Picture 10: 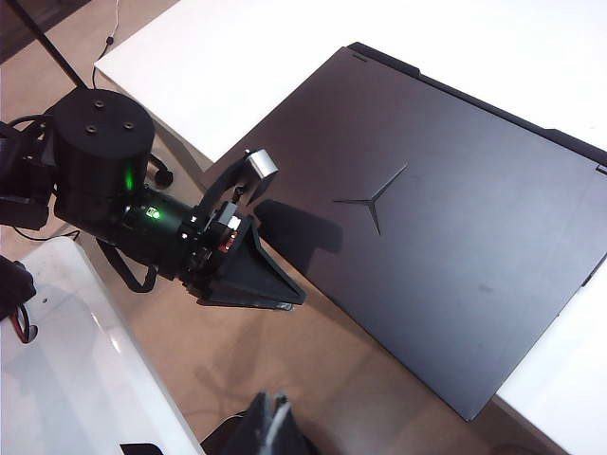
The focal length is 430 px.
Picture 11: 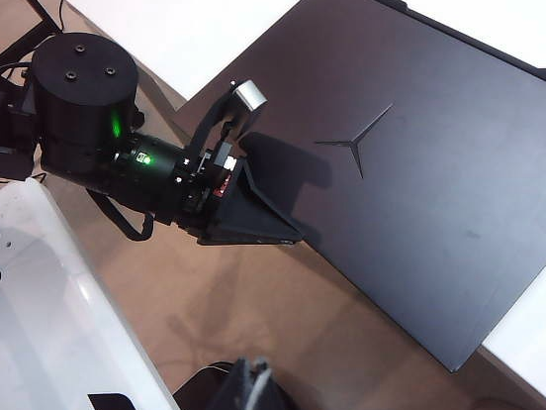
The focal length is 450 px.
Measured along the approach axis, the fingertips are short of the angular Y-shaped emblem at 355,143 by 30.5 centimeters.
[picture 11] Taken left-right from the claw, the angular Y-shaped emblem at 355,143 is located 6.1 centimeters to the right.
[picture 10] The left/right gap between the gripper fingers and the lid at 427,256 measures 10.6 centimeters to the right.
